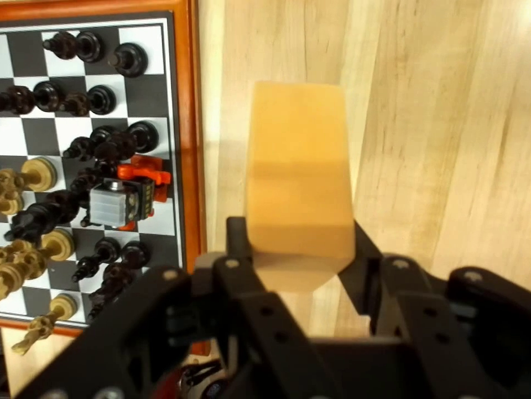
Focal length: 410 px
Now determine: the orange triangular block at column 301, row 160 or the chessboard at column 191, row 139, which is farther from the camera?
the chessboard
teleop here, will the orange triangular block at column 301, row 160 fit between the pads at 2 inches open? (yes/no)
yes
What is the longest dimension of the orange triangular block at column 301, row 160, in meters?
0.087 meters
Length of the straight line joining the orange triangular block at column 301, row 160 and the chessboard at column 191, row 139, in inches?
9.6 inches
